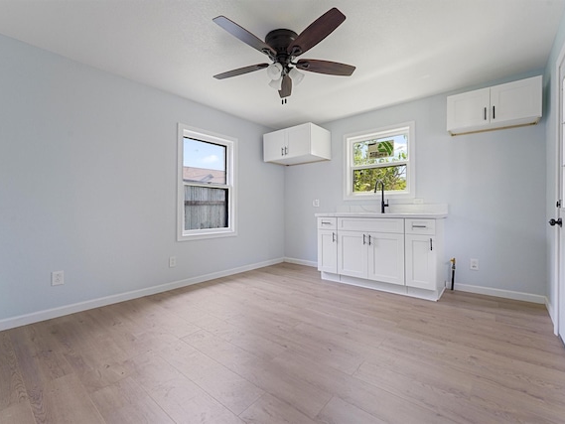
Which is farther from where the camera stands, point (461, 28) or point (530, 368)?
point (461, 28)

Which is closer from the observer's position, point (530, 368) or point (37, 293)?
point (530, 368)

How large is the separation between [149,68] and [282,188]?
278cm

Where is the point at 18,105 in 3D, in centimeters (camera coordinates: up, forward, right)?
(92, 232, -228)

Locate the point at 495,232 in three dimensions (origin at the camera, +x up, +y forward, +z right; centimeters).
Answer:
(-24, 289, 242)

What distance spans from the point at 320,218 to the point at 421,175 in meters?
1.45

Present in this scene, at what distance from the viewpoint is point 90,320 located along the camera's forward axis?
7.93ft

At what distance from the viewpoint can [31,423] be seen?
126cm

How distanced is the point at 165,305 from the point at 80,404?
1.41 m

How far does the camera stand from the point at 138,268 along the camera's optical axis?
3.05m

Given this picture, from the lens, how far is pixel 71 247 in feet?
8.50

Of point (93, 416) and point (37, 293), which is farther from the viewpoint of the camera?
point (37, 293)

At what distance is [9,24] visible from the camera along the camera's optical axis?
2128 mm

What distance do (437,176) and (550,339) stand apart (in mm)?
1957

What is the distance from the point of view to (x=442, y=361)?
5.44 ft

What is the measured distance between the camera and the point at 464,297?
2840 mm

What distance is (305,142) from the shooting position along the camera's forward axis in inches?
157

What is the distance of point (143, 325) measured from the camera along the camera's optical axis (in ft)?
7.53

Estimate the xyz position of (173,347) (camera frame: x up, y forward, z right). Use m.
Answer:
(-0.98, 1.92, -0.79)

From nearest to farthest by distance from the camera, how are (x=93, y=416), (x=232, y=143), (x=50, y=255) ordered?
1. (x=93, y=416)
2. (x=50, y=255)
3. (x=232, y=143)

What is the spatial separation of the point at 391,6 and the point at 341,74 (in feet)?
1.87

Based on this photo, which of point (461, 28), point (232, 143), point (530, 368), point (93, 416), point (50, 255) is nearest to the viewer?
point (93, 416)

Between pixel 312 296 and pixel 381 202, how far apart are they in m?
1.63
